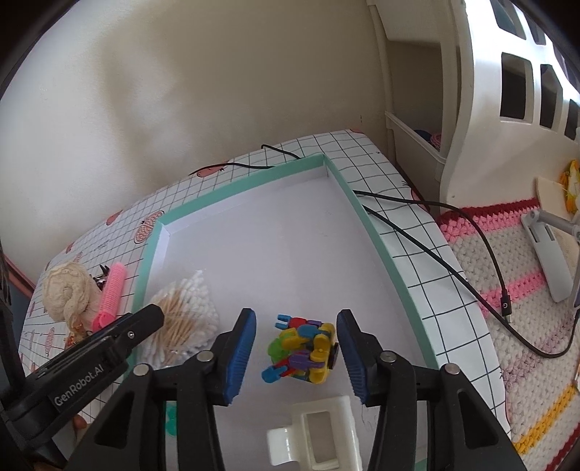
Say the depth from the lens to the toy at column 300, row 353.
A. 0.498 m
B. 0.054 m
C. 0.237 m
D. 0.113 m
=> D
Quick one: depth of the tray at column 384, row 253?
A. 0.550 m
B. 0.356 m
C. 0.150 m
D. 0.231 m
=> C
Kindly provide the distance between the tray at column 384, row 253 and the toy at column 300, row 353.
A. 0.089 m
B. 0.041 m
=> A
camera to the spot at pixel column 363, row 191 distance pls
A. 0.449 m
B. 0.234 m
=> B
